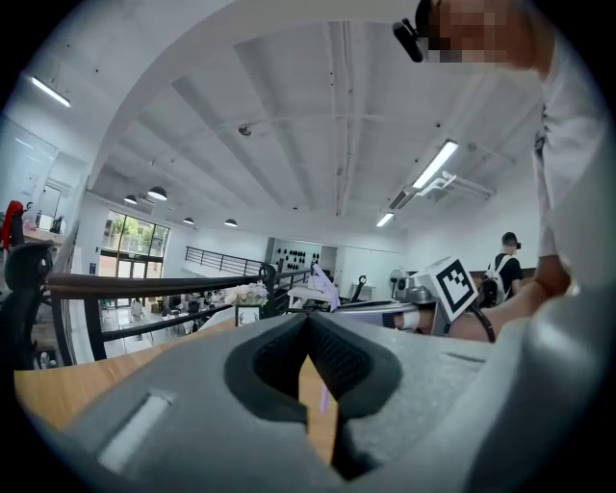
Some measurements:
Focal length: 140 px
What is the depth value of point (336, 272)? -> Approx. 5.91 meters.
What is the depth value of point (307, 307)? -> Approx. 3.65 meters.
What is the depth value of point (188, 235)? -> Approx. 6.32 meters.
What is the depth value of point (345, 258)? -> Approx. 5.87 meters.
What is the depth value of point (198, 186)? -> Approx. 4.96 meters.
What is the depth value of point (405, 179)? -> Approx. 2.95 meters.
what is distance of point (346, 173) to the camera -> Approx. 3.22 meters.
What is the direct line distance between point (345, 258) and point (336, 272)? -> Approx. 0.70 meters.
